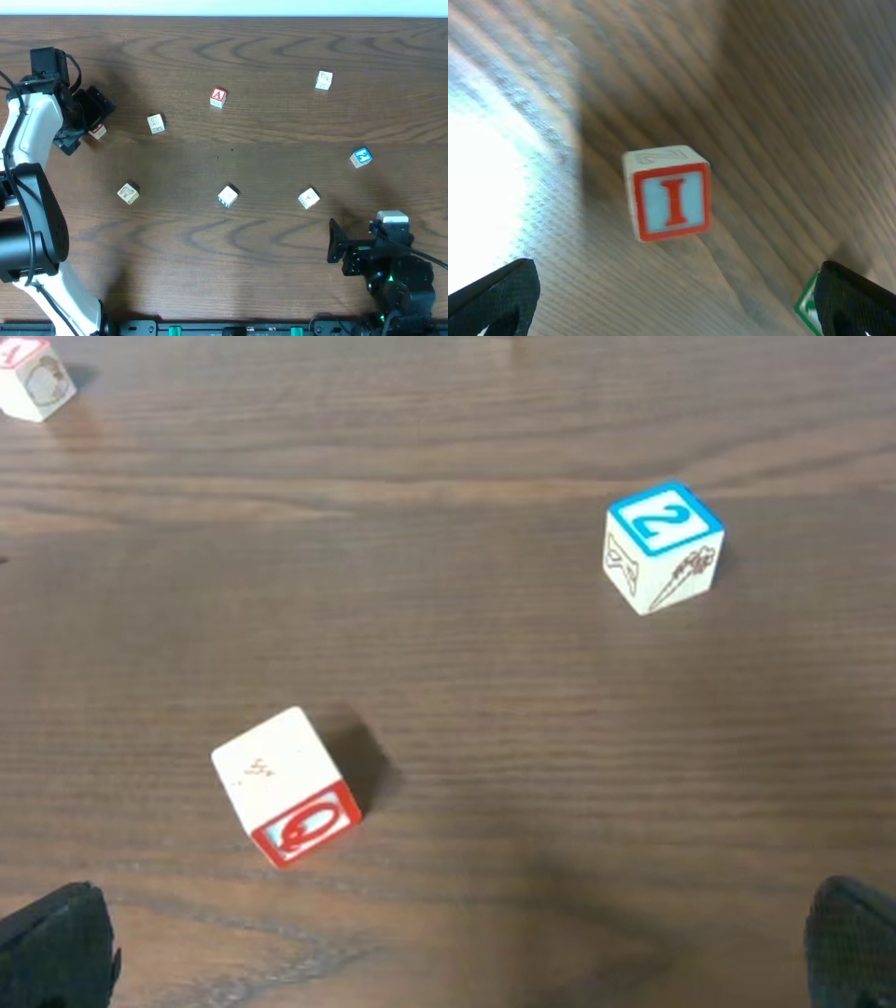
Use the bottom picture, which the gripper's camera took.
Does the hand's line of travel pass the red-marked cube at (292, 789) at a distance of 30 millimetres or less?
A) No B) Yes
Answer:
A
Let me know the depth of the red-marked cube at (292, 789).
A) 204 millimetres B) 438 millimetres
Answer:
A
